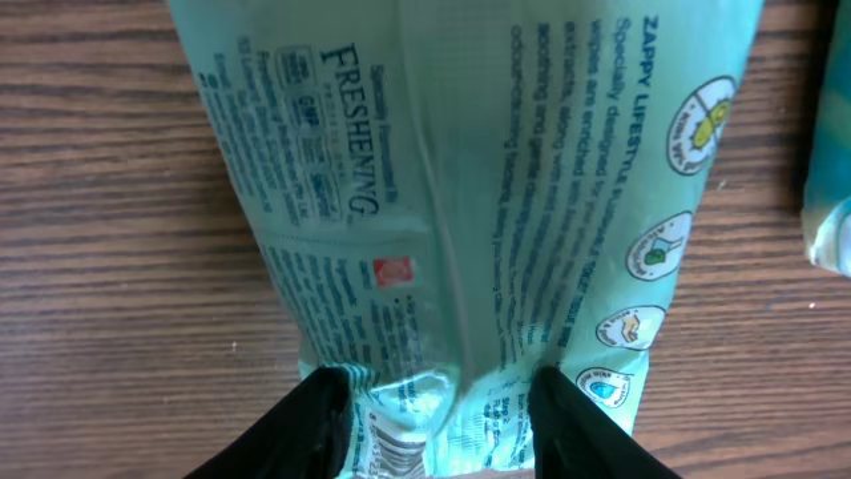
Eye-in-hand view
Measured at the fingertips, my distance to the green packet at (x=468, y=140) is 5.9 cm.
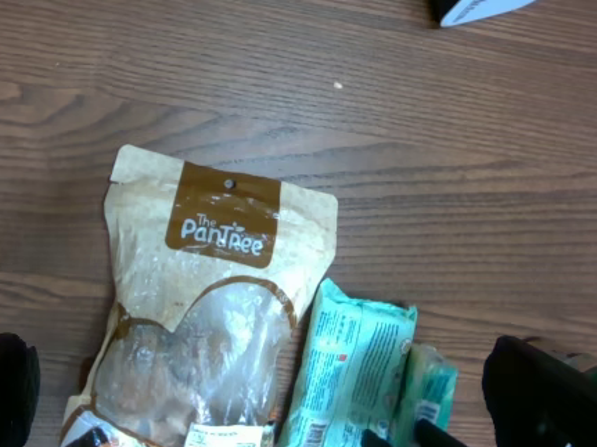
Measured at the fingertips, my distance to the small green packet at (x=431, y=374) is 24.2 cm.
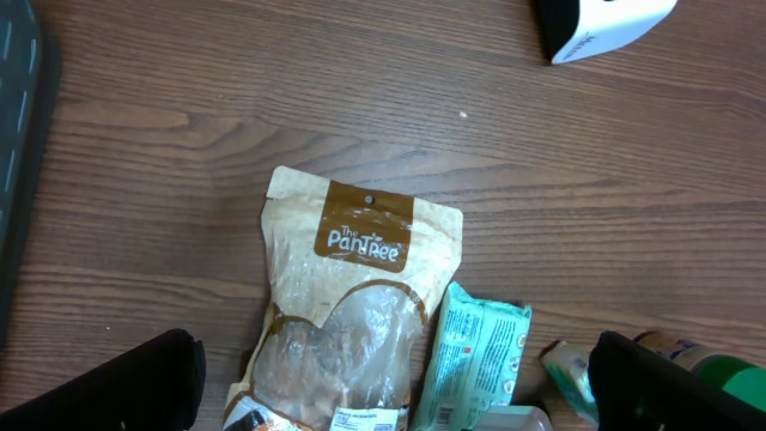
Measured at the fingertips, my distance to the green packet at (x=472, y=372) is 24.2 cm.
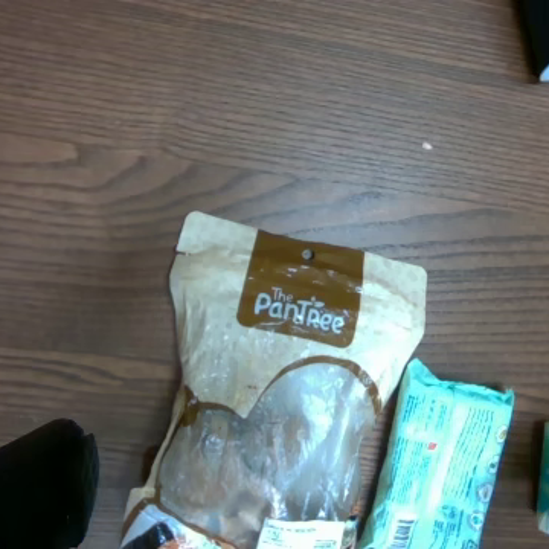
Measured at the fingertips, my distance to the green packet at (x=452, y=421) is 23.0 cm.
